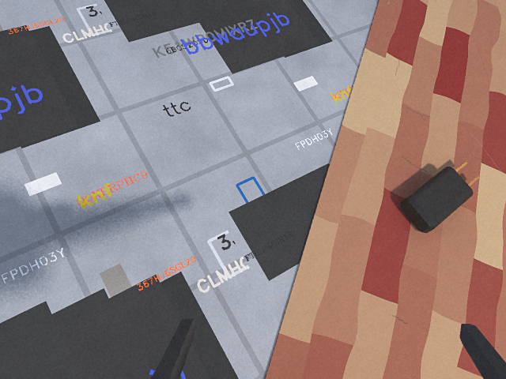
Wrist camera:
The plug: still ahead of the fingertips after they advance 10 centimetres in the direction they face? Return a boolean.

true

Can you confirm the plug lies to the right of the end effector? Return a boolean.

true

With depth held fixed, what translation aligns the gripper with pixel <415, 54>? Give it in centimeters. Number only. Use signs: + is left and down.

-9, -7

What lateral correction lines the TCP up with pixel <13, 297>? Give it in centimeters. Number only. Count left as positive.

15

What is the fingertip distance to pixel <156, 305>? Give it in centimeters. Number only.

15

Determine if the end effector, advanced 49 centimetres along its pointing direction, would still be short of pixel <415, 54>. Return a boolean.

false

